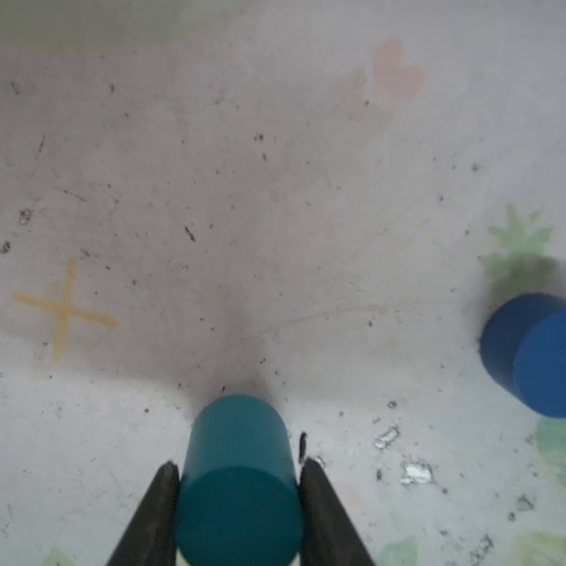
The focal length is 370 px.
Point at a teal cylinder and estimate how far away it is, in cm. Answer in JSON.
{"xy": [239, 525], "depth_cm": 8.2}
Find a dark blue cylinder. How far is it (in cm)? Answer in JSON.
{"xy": [551, 344], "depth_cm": 10.0}
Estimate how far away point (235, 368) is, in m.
0.12
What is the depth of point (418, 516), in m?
0.13
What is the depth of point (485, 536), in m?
0.13
